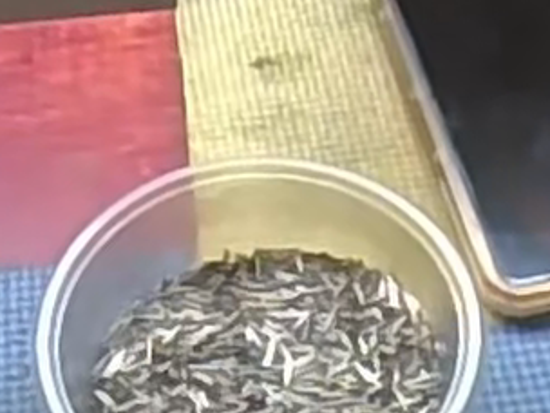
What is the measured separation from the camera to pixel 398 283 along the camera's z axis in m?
0.377

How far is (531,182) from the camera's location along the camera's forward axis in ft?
1.371

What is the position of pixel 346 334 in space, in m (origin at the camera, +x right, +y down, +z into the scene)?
(0.020, 0.035, 0.369)

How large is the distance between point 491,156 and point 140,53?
14.6 centimetres

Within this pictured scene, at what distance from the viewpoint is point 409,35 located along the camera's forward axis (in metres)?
0.464

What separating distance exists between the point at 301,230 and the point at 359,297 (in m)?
0.033

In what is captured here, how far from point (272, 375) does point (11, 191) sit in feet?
0.460

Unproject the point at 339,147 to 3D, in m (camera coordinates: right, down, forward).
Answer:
(0.022, -0.020, 0.448)

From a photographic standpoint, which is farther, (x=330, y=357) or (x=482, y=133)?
(x=482, y=133)

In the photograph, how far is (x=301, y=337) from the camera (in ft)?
1.217

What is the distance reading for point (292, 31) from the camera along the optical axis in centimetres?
48.5

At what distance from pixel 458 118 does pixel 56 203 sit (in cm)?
13.9

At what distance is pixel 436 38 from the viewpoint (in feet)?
1.492

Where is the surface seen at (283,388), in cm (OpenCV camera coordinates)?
(0.2, 4.9, 35.8)

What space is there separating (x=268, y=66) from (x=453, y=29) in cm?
6.6

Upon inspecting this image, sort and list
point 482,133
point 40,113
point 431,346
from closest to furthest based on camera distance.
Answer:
point 431,346 → point 482,133 → point 40,113

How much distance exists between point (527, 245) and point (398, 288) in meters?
0.050

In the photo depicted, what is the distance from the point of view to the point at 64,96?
1.585 feet

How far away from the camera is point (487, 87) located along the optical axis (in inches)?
17.35

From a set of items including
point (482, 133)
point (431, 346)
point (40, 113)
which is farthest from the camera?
point (40, 113)

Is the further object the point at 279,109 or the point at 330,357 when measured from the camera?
the point at 279,109

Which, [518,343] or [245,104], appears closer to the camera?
[518,343]

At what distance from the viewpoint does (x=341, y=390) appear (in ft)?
1.164
